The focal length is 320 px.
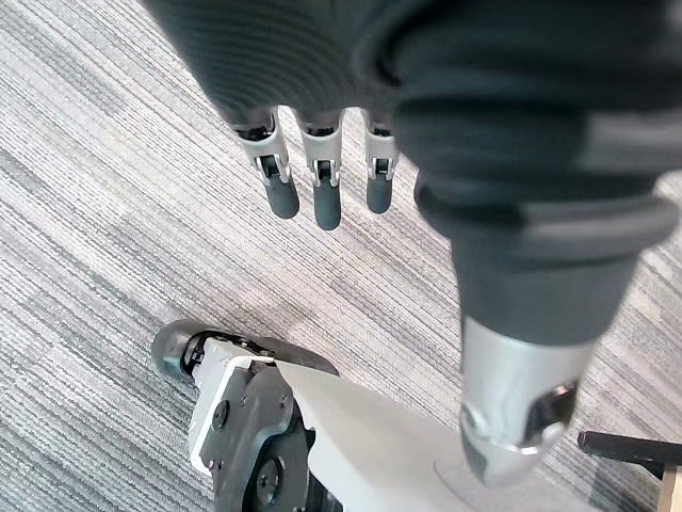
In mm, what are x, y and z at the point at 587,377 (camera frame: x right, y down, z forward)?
(383, 177, 514)

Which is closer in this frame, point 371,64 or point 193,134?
point 371,64

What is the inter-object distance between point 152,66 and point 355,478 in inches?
22.02

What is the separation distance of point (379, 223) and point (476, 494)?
1.432ft

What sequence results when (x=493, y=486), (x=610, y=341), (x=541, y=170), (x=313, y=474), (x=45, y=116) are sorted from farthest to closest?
(x=610, y=341) > (x=45, y=116) > (x=313, y=474) > (x=493, y=486) > (x=541, y=170)

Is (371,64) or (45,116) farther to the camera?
(45,116)

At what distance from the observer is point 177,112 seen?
0.441 metres

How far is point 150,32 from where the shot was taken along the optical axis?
45.5cm

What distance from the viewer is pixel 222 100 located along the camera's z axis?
0.279 feet

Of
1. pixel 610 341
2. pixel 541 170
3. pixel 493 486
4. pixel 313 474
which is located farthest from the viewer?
pixel 610 341

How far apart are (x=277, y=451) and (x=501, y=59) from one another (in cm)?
13.4

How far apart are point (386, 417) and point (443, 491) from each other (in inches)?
1.47

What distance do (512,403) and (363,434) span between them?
2.25 inches

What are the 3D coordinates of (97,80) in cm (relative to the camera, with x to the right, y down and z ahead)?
(-32.9, -24.4, 41.9)

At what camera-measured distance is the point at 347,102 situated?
0.251 feet

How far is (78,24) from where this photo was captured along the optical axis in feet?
1.398

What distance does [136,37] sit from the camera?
1.458 feet

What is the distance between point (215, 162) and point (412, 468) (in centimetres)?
45.6

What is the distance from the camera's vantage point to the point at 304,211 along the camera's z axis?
0.467 m

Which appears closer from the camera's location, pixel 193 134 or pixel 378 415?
pixel 378 415

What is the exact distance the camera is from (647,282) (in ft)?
1.931

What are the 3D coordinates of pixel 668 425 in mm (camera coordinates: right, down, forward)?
(542, 268, 535)

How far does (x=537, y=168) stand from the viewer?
45 millimetres
